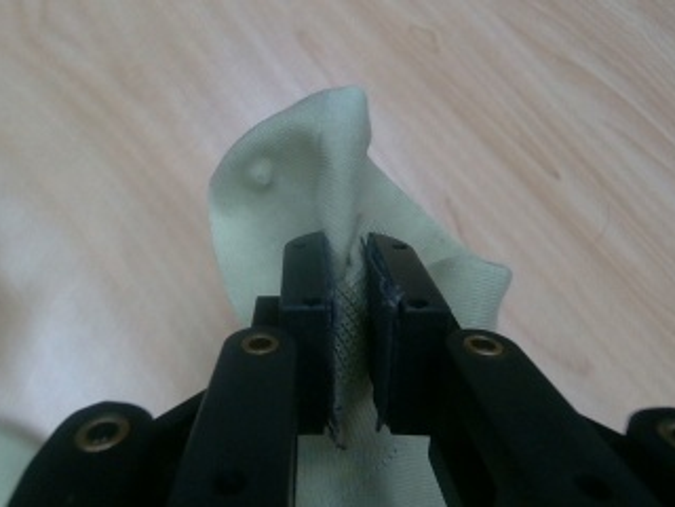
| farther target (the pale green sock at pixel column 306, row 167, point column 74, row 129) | point column 74, row 129 |
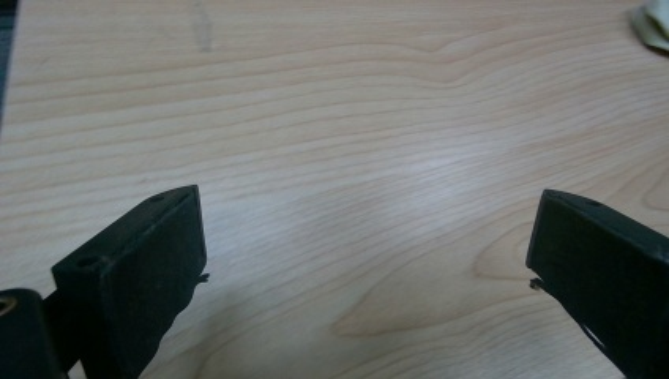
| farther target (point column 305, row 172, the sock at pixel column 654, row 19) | sock at pixel column 654, row 19 |
